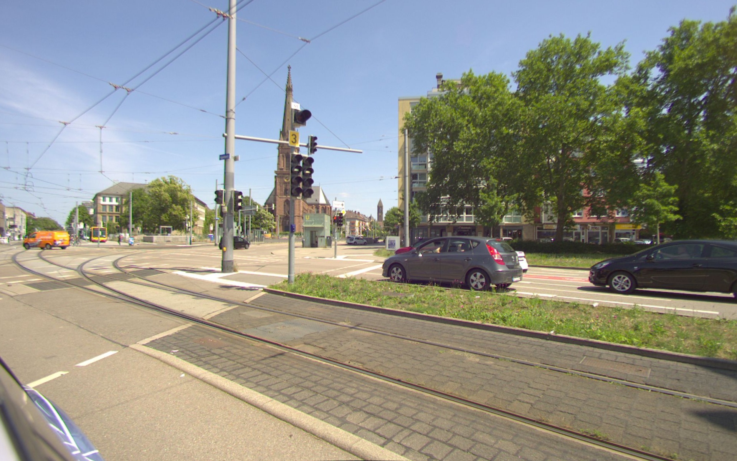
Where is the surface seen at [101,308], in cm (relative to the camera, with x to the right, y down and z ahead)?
(-541, 159, 791)

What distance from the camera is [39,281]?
13229mm

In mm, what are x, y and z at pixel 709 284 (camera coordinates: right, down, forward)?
(8254, 1288, 9118)

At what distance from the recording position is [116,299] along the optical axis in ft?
30.4

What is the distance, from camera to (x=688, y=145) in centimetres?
3222

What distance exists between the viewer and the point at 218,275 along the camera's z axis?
47.2 feet

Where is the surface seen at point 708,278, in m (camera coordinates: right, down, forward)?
(8.17, 1.12, 9.04)

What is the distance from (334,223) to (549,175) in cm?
2014

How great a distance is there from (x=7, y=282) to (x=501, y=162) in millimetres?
33170

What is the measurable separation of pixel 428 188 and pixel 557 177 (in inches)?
673

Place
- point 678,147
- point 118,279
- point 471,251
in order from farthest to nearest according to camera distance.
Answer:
1. point 678,147
2. point 118,279
3. point 471,251

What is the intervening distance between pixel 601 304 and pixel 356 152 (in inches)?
614

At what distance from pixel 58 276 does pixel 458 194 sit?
1430 inches

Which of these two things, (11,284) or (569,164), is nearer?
(11,284)

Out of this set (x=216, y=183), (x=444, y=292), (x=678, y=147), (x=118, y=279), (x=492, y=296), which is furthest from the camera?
(x=216, y=183)

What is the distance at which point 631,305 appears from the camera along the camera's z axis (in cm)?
796

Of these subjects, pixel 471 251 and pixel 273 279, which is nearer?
pixel 471 251

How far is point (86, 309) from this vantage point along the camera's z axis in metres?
7.64

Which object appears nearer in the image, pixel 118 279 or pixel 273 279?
pixel 273 279

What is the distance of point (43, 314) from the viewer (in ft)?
23.6

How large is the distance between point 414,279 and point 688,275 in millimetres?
6739

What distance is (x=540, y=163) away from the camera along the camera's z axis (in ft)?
106

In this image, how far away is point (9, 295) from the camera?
9.37 meters
